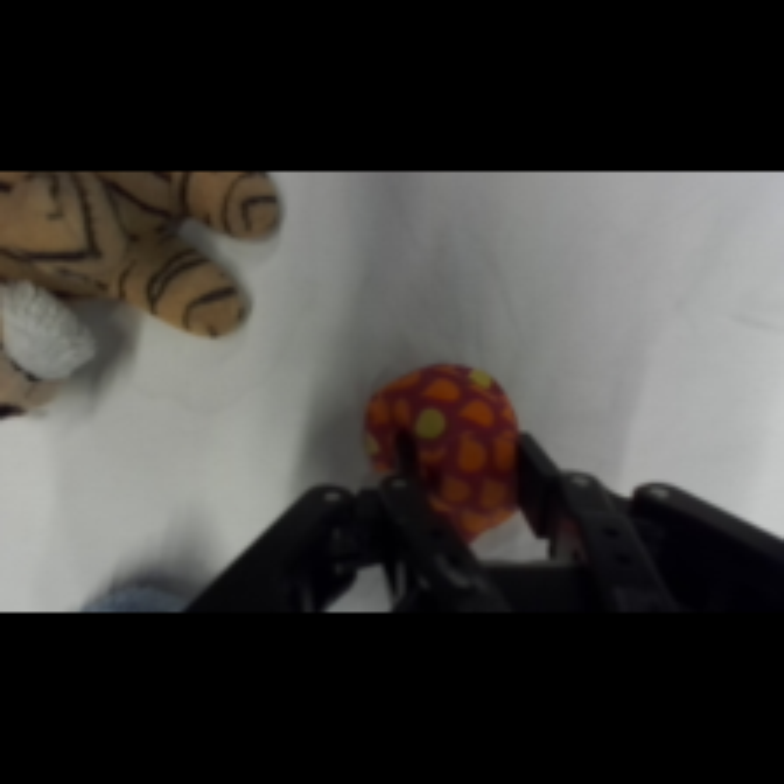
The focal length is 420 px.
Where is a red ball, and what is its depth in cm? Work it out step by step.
Location: (446, 439)
Endpoints: (389, 386), (512, 485)
Size in pixels = √((512 - 389)² + (485 - 386)²) = 158 px
True size ≈ 5.5 cm
Depth = focal length × true size / size in pixels = 420 × 5.5 / 158 = 14.6 cm
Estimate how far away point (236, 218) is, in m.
0.154
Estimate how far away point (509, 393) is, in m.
0.188
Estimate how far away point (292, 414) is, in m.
0.177
